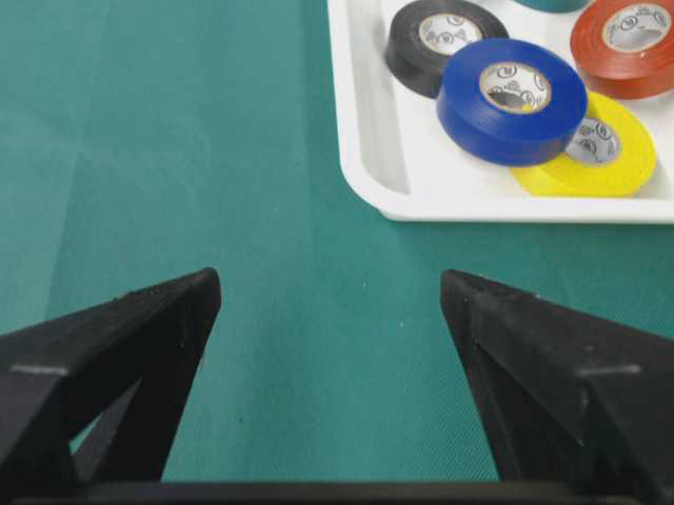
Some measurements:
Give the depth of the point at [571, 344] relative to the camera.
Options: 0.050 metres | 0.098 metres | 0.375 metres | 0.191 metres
0.098 metres
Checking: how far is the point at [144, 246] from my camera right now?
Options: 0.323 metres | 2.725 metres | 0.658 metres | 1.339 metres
0.323 metres
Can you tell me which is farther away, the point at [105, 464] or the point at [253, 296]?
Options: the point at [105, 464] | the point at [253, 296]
the point at [253, 296]
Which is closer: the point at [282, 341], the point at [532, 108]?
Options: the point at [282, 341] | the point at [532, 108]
the point at [282, 341]
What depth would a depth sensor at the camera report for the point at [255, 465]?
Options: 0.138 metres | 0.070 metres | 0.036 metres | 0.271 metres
0.271 metres
